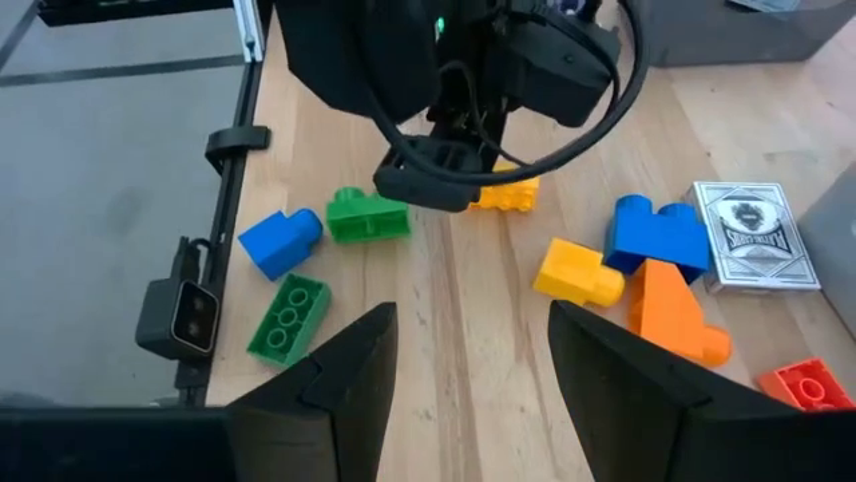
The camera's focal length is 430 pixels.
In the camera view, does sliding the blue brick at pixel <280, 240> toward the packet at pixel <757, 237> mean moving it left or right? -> Right.
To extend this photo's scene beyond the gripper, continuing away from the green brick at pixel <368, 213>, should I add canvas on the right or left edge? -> Right.
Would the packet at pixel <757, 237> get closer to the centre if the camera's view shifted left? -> No.
